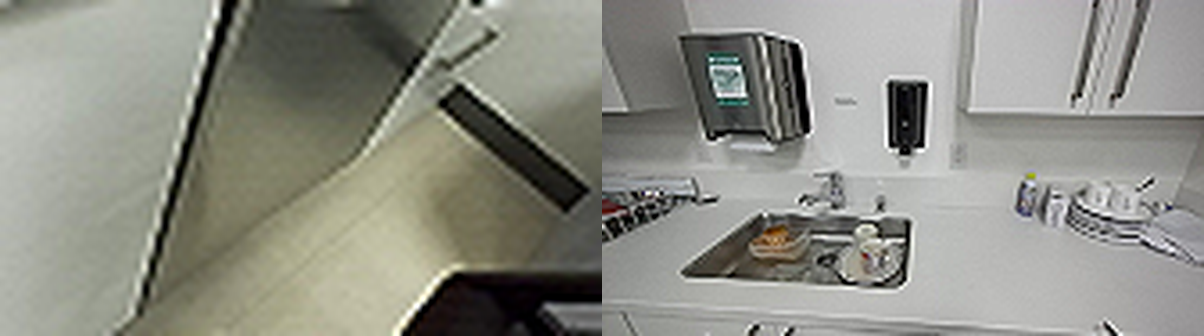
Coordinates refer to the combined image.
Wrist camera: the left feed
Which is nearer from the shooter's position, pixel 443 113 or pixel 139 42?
pixel 139 42

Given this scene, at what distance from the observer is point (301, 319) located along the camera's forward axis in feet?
3.935

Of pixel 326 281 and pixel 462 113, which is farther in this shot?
pixel 462 113

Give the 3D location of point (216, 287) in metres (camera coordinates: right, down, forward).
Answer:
(-0.164, 0.233, 1.184)

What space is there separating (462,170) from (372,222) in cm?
37.3

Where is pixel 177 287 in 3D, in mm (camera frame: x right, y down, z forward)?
(-234, 227, 1155)

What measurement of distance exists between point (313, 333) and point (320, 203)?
31.6 cm

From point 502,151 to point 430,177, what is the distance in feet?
0.856

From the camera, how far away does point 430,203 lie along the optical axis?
1.507m

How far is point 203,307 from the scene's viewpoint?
114.9cm

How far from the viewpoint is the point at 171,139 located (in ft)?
2.074

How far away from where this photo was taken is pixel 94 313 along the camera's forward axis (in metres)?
0.855

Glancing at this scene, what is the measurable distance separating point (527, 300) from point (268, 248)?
0.816 meters

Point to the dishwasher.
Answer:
[301,139]

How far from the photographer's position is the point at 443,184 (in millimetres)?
1567

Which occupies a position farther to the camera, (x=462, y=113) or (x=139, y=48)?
(x=462, y=113)

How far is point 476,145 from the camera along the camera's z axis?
1709mm

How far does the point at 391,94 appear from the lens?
114.3 cm
